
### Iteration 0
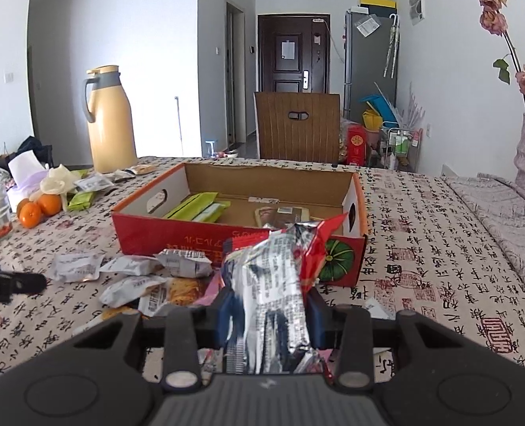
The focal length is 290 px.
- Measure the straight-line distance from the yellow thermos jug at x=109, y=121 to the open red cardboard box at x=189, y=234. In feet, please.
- Somewhere around 1.9 ft.
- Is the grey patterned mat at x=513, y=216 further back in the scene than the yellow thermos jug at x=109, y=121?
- nope
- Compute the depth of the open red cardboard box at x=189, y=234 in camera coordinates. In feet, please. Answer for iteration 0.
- Looks like 1.1 ft.
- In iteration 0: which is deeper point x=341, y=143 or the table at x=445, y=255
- That's point x=341, y=143.

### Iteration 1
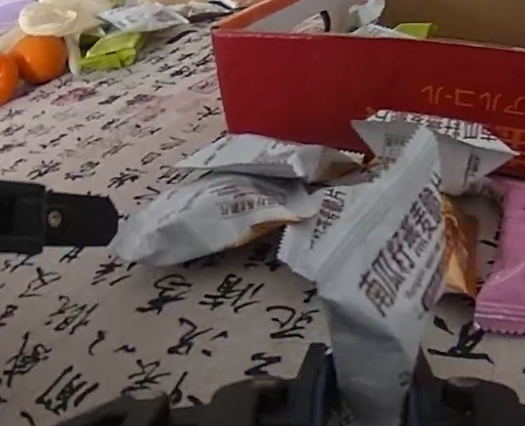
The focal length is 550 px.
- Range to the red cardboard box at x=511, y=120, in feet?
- Around 0.7 ft.
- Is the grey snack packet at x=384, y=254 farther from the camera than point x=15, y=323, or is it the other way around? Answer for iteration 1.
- I think point x=15, y=323.
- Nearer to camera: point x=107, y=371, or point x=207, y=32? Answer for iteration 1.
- point x=107, y=371

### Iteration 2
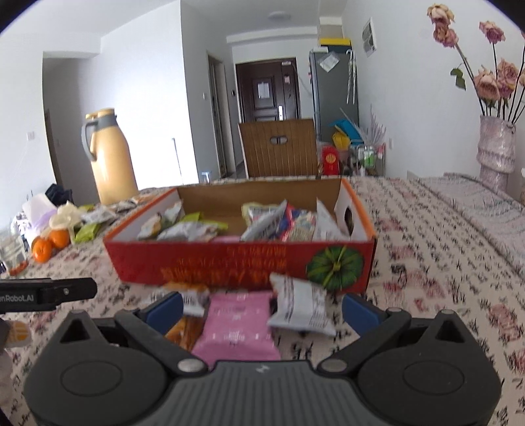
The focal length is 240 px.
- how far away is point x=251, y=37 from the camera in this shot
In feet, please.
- I'd estimate 11.0 ft.
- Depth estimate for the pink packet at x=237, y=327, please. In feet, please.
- Roughly 0.7 ft.
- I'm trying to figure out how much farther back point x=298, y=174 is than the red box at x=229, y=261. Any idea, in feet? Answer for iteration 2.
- Point x=298, y=174 is 3.2 ft farther back.
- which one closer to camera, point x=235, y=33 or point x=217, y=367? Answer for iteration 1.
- Point x=217, y=367 is closer.
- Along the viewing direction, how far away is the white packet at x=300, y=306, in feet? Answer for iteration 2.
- Around 0.7 ft.
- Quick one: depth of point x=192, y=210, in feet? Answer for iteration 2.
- Depth: 1.6 ft.
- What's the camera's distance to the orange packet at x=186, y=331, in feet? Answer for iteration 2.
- Around 0.7 ft.
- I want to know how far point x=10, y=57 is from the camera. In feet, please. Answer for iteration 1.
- 1.5 ft.
